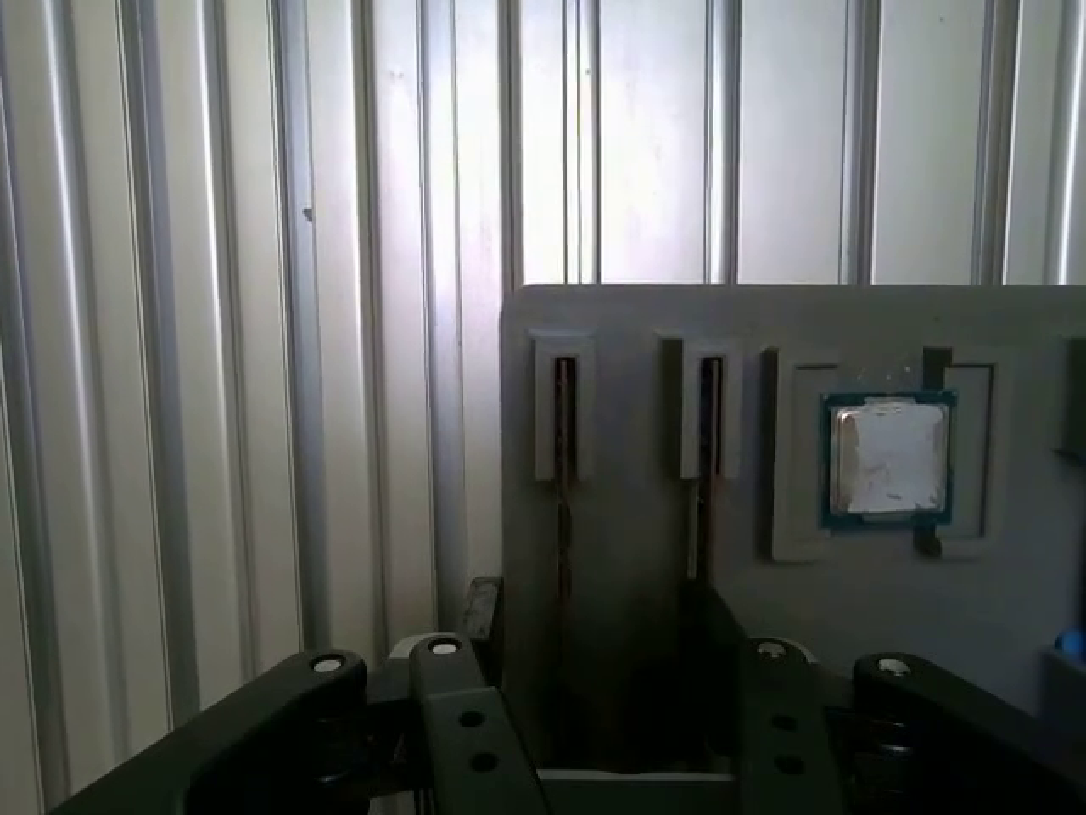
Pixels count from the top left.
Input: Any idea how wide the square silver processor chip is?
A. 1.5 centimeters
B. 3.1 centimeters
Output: B
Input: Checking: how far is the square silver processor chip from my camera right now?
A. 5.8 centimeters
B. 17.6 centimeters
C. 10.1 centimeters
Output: B
